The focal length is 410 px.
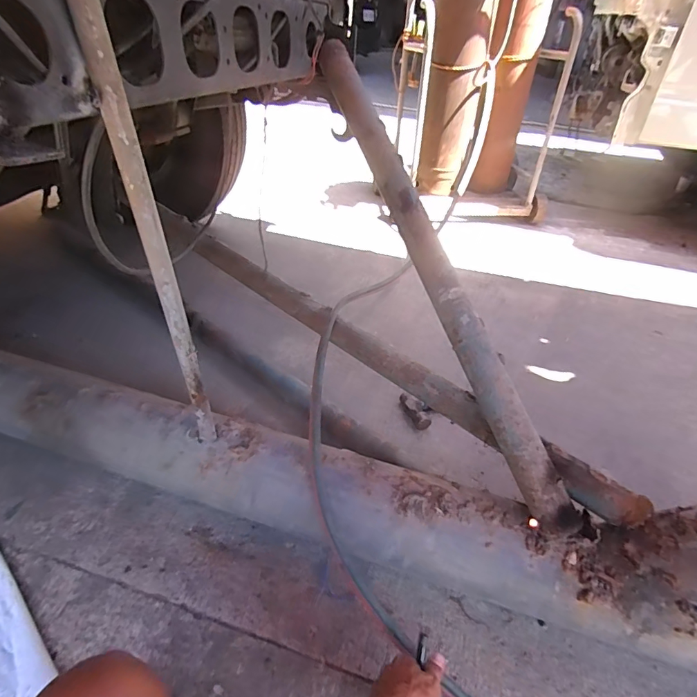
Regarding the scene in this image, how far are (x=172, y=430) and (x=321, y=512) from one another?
0.312 metres

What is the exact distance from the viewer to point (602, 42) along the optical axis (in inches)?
80.99

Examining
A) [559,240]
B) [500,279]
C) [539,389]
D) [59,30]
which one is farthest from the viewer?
[559,240]

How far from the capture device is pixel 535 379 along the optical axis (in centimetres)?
114.0

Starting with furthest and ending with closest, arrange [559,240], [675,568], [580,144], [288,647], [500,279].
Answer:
1. [580,144]
2. [559,240]
3. [500,279]
4. [288,647]
5. [675,568]

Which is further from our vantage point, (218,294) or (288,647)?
(218,294)

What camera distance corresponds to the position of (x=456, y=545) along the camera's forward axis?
0.628m

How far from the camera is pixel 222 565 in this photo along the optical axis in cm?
73.2

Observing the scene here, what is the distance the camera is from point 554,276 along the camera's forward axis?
1842 millimetres

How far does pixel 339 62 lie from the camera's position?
787mm

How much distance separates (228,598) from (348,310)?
868 mm

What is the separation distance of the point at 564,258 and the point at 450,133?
0.746 metres

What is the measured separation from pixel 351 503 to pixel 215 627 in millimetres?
292

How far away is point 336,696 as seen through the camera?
0.601 metres

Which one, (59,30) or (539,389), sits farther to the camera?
(539,389)

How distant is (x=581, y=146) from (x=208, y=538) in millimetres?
2386

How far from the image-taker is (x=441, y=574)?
63.3 cm

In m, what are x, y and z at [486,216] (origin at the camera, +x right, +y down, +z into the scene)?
(0.644, -0.618, 1.931)

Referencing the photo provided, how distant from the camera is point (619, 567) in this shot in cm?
57.6

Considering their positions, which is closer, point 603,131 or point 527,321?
point 527,321

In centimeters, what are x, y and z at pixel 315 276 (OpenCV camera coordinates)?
(-12.2, -26.8, 153.5)

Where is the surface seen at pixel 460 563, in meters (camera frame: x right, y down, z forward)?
(0.169, 0.323, 0.622)

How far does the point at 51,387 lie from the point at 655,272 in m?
1.992
